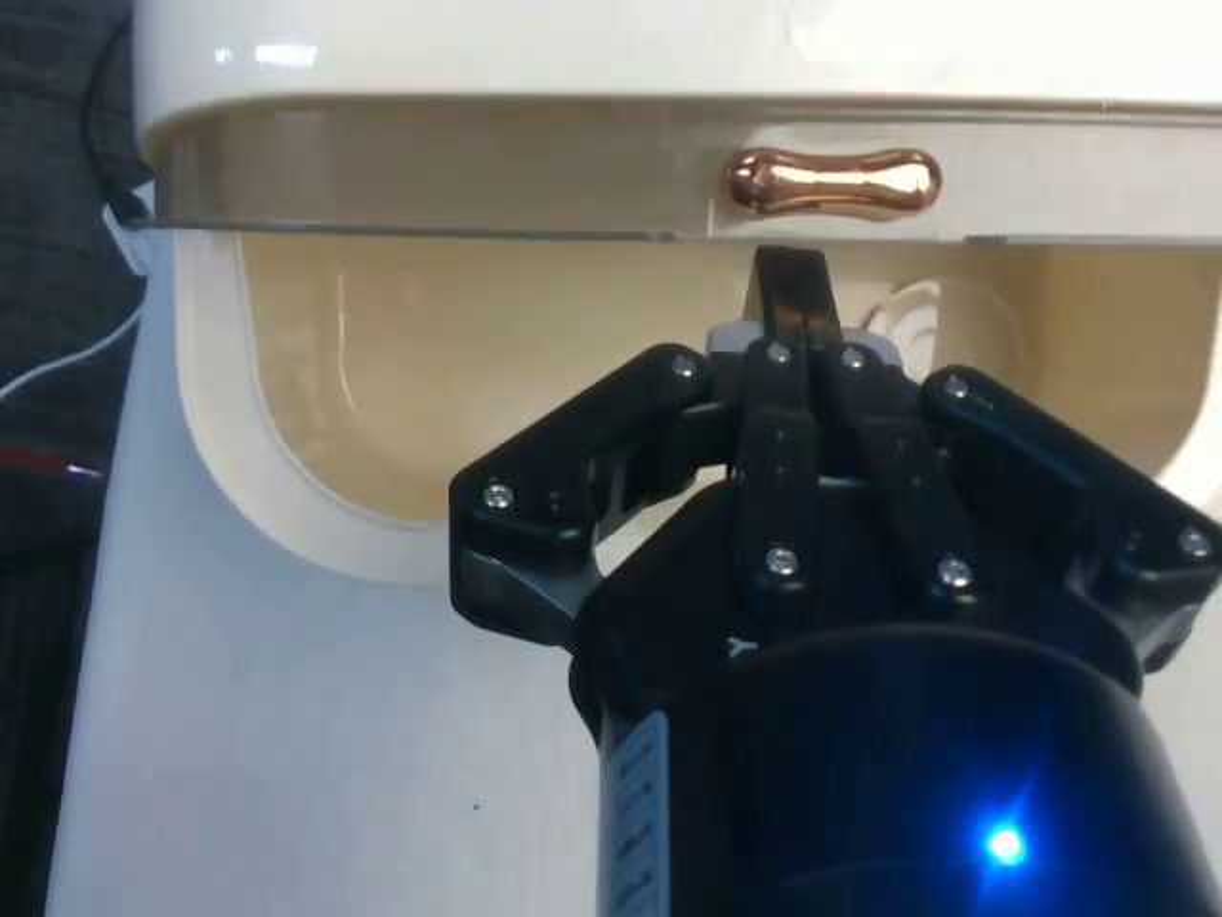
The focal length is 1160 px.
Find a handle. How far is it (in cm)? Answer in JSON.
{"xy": [831, 182], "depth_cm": 24.1}
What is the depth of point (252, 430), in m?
0.362
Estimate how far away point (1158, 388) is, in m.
0.404
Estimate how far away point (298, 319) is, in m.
0.429
